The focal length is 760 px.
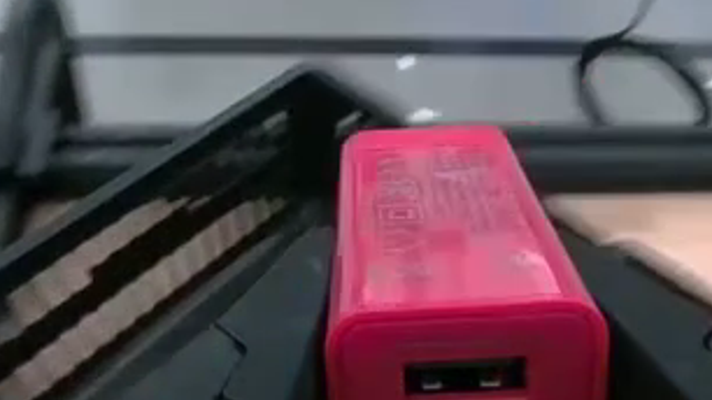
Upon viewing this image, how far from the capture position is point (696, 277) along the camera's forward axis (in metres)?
0.262

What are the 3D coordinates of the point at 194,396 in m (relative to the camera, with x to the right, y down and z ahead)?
(-0.013, 0.016, 0.063)

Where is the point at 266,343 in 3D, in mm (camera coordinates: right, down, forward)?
(-8, 13, 73)

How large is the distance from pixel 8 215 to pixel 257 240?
78 millimetres

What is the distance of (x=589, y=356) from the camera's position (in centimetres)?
7.6

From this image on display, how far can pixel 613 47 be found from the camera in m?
1.432

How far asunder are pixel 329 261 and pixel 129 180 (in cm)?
12.7

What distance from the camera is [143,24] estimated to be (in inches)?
65.97

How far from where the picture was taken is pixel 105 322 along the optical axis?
0.710 ft

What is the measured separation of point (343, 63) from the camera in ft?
5.337

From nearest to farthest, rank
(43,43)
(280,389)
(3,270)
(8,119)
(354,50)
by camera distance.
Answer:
(280,389)
(3,270)
(8,119)
(43,43)
(354,50)

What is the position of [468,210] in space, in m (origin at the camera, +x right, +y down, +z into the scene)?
(0.014, 0.001, 0.093)

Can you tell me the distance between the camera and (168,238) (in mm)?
223

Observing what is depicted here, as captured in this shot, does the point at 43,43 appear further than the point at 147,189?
Yes

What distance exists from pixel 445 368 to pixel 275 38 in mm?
1650

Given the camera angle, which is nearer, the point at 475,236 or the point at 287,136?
the point at 475,236

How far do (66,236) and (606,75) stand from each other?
5.063ft

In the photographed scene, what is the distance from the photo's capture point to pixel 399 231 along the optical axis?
0.292 ft

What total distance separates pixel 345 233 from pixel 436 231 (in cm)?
1.1

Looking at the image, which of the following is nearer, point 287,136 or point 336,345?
point 336,345

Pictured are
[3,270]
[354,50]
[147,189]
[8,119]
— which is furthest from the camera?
[354,50]

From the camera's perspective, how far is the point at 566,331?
75 millimetres

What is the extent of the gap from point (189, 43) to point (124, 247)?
1.504m
